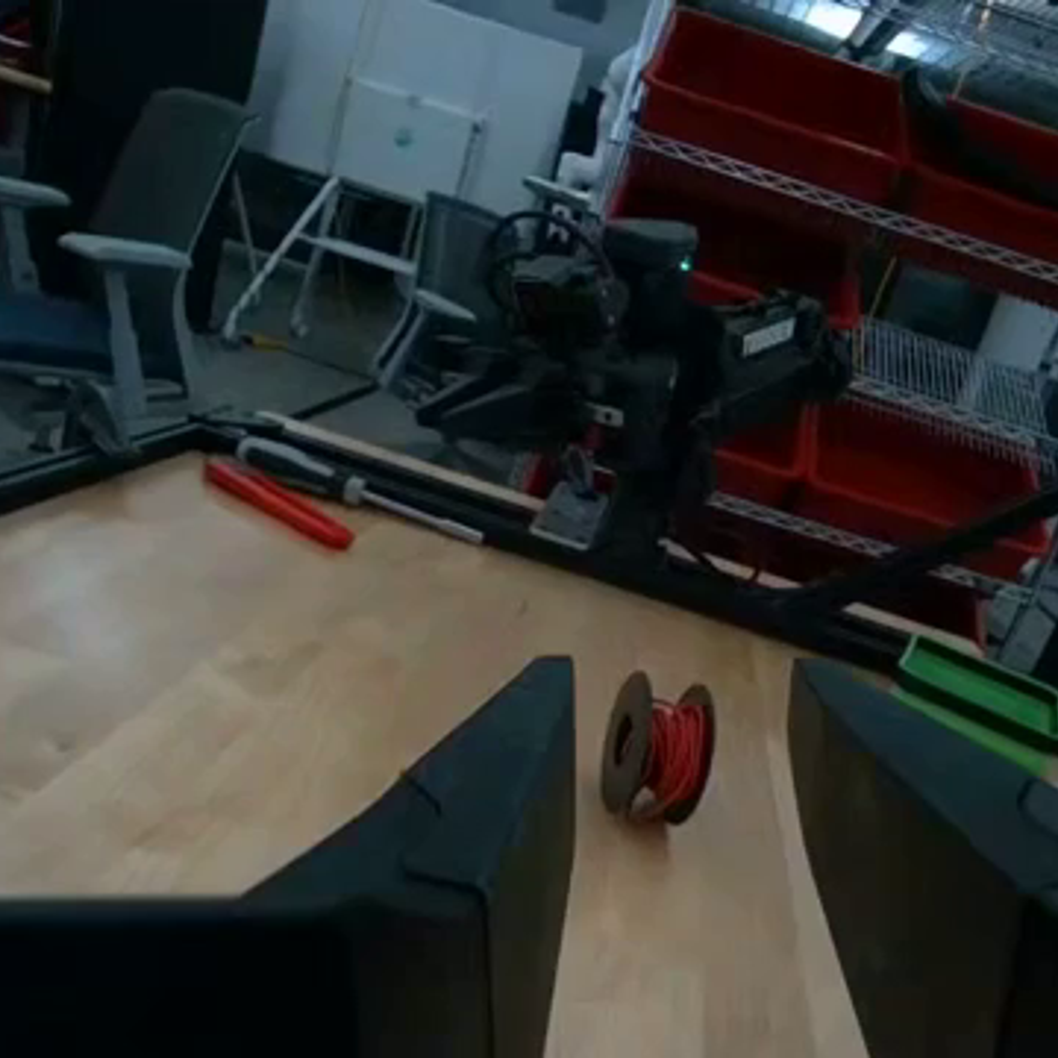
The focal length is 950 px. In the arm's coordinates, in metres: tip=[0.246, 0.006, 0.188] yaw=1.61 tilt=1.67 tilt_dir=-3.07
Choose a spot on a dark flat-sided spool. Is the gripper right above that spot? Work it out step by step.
Dark flat-sided spool: pixel (630, 721)
Where the gripper would land: below the image
Gap right in the image ≈ 0.053 m
Gap up in the image ≈ 0.325 m
Image right, in the arm's axes = (cos(yaw), sin(yaw)) = (cos(1.61), sin(1.61)) = (-0.039, 0.999)
Image up, in the arm's axes = (-sin(yaw), cos(yaw)) = (-0.999, -0.039)
Move = gap right · image right + gap up · image up = 0.053 · (-0.039, 0.999) + 0.325 · (-0.999, -0.039) = (-0.327, 0.040) m
Target = tip + move = (0.246, 0.006) + (-0.327, 0.040) = (-0.081, 0.046) m
Length of the move = √((-0.327)² + 0.040²) = 0.329 m
Lined up (within 0.02 m)? 0.329 ≥ 0.02, so no
